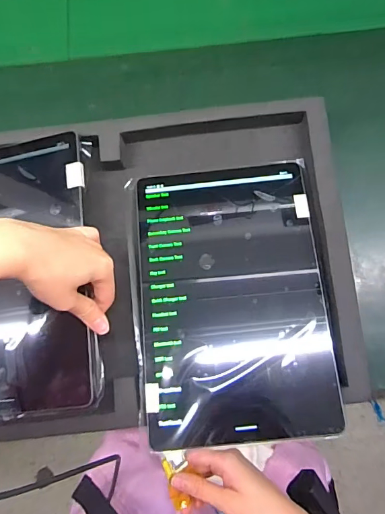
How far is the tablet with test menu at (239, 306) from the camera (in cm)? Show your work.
Opposite edges: (241, 167), (239, 443)
Actual span ≈ 26.0 cm
Apparent span = √((241 - 239)² + (443 - 167)²) = 276 px
Focal length ≈ 400 px
Distance = focal length · actual span / apparent span = 400 · 26.0 / 276 = 37.7 cm
